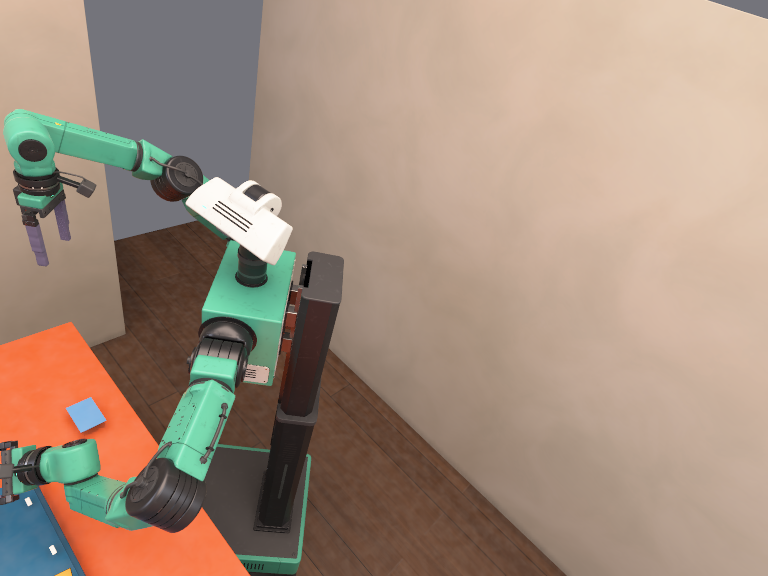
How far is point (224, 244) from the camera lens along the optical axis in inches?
121.57

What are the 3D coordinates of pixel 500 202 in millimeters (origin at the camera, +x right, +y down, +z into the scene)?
(400, -294, 1612)

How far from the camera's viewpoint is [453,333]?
195.5 cm

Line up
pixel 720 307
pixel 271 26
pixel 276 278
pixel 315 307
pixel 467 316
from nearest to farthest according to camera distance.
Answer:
pixel 315 307, pixel 276 278, pixel 720 307, pixel 467 316, pixel 271 26

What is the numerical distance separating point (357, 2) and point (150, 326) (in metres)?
1.81

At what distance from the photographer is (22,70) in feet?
4.72

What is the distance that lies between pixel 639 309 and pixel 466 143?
2.538ft

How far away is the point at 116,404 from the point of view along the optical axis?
126.5 centimetres

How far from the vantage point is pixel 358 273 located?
7.339ft

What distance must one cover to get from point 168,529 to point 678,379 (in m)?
1.40

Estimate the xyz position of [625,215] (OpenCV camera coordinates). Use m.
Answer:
(0.698, -0.210, 1.358)

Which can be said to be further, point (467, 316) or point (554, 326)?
point (467, 316)

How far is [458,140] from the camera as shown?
164.3cm

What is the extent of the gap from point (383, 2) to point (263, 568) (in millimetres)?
1982

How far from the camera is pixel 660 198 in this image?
128.4 cm

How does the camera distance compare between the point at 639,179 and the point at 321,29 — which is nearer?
the point at 639,179

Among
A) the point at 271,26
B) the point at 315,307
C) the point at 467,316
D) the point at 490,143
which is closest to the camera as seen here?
the point at 315,307

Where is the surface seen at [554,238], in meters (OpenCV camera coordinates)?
(0.554, -0.161, 1.525)

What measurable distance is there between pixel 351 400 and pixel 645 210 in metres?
1.60

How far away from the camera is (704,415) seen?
54.81 inches

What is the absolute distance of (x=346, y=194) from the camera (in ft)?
6.93

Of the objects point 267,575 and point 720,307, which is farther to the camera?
point 267,575

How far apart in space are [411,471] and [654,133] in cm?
166.5
